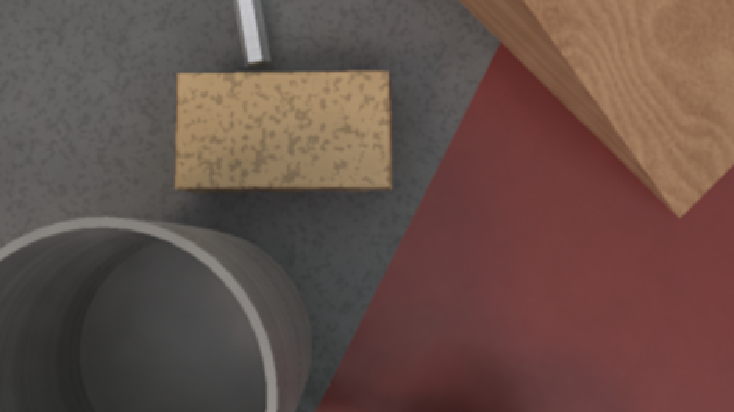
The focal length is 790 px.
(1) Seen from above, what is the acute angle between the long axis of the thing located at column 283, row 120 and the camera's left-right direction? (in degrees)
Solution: About 0°
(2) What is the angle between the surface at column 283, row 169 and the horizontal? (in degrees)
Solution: About 0°
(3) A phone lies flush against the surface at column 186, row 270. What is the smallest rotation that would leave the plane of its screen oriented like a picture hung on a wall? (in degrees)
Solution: About 90°
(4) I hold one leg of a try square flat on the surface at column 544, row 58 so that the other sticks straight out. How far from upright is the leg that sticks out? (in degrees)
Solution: About 90°
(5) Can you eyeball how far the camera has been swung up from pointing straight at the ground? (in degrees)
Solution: About 4°
